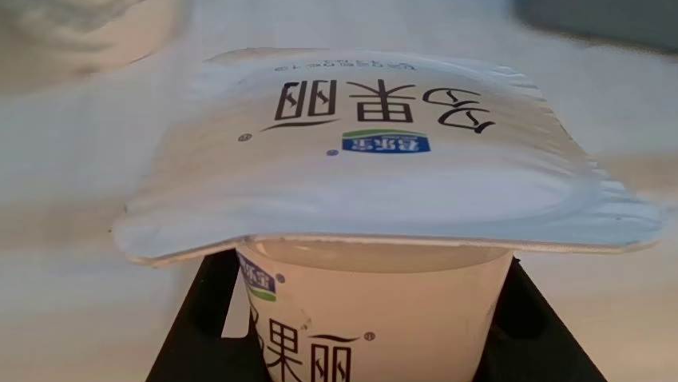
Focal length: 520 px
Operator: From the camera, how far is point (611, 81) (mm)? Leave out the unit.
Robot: 244
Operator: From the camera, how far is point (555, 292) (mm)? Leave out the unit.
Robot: 190
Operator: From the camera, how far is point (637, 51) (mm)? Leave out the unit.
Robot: 255
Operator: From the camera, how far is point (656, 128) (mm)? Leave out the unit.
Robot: 231
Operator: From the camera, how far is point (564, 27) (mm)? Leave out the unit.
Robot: 255
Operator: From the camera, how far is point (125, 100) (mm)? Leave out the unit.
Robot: 220
